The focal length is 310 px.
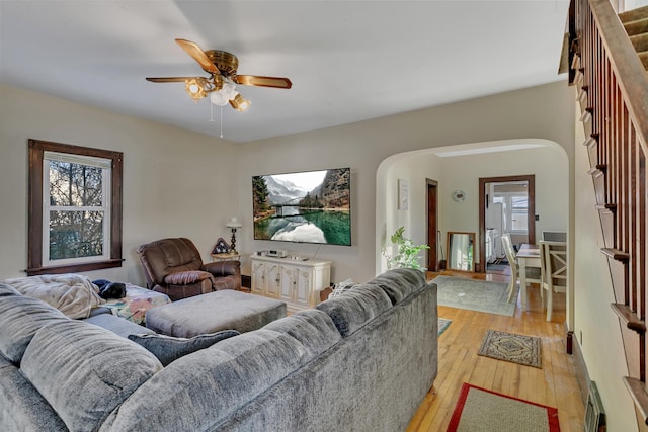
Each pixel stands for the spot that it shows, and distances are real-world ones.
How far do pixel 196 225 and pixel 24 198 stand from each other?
199cm

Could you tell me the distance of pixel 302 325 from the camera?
121 cm

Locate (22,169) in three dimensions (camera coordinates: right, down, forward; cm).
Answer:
(-309, -48, 317)

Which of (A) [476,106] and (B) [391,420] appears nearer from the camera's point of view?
(B) [391,420]

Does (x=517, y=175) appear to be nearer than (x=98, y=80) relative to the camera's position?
No

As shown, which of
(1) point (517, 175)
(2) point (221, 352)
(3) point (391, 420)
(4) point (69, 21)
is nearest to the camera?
(2) point (221, 352)

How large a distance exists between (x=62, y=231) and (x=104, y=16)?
8.53 ft

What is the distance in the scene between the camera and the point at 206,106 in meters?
3.60

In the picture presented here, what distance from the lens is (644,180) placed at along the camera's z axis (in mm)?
862

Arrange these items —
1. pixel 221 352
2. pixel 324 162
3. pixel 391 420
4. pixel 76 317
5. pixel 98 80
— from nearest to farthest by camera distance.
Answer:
pixel 221 352 < pixel 391 420 < pixel 76 317 < pixel 98 80 < pixel 324 162

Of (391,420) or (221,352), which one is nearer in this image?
(221,352)

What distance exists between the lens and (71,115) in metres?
3.49

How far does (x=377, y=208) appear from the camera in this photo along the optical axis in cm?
405

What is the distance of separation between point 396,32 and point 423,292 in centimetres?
181

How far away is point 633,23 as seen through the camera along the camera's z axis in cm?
171

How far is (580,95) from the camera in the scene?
6.55ft

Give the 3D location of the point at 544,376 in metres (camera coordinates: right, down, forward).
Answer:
(1.72, 1.26, 2.41)

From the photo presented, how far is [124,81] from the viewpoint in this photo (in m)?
2.91

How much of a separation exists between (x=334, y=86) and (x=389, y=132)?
115 centimetres

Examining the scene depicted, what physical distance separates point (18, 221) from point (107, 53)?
6.83 feet

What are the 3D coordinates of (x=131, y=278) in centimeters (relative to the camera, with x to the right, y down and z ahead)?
(-250, 81, 400)

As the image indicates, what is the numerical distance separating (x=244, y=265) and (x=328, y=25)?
13.8 feet

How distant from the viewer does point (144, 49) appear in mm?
2348
